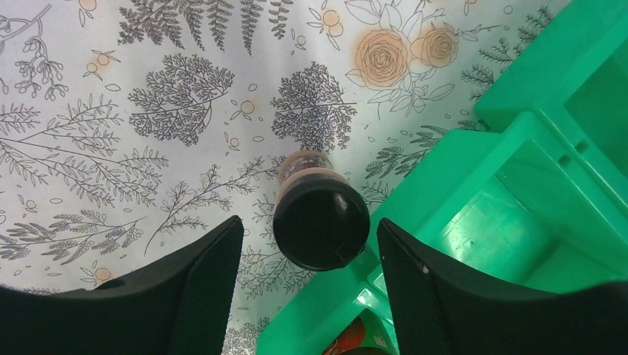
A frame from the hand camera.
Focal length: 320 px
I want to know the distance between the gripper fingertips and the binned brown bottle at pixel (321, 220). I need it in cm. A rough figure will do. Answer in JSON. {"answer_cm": 2}
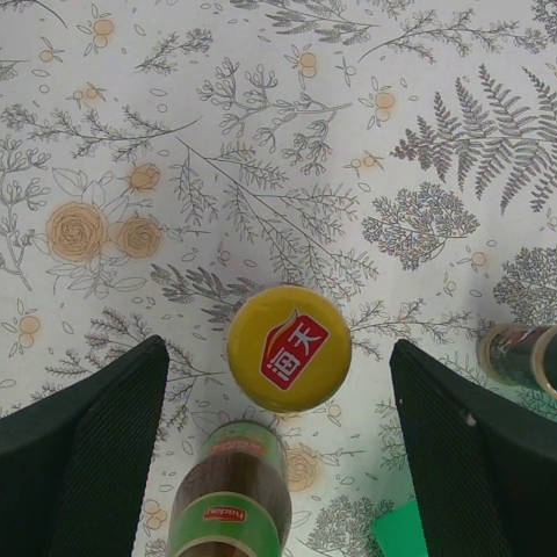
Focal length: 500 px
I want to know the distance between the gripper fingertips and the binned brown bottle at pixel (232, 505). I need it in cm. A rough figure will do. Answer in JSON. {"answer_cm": 7}
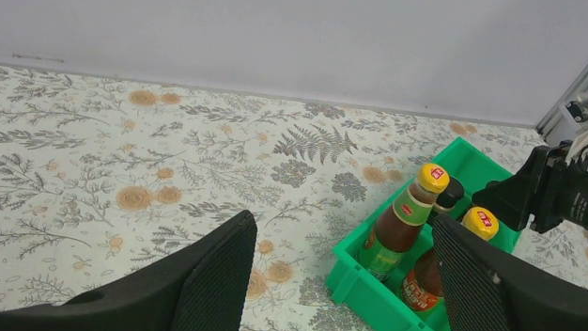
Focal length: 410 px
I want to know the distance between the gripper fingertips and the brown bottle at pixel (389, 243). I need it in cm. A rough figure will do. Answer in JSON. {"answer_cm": 33}
